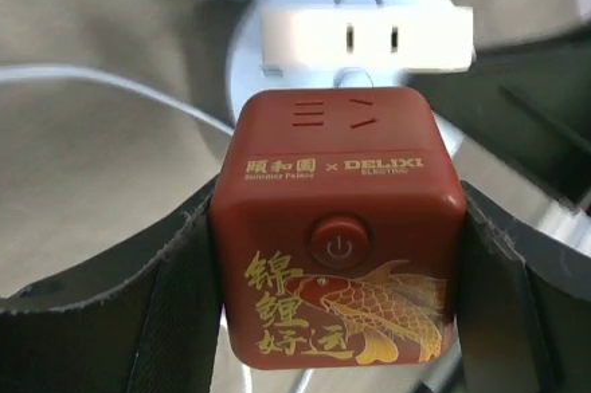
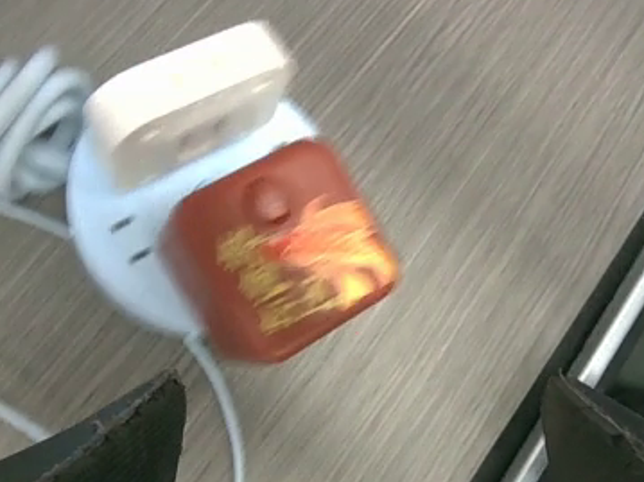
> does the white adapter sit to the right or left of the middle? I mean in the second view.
left
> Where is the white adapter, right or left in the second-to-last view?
right
